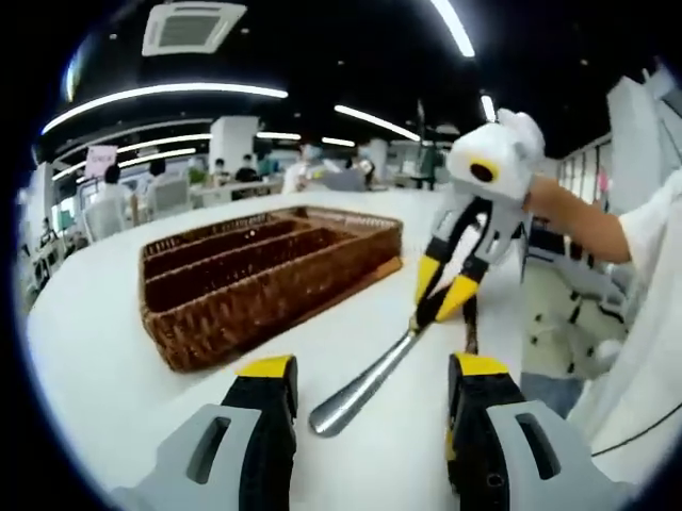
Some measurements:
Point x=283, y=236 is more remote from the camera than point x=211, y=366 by 13.8 cm.
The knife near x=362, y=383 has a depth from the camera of 13.5 cm.
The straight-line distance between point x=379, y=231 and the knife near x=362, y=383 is 19.3 cm.
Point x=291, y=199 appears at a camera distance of 97.8 cm.
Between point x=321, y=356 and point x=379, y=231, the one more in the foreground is point x=321, y=356.
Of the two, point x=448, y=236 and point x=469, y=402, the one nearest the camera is point x=469, y=402.
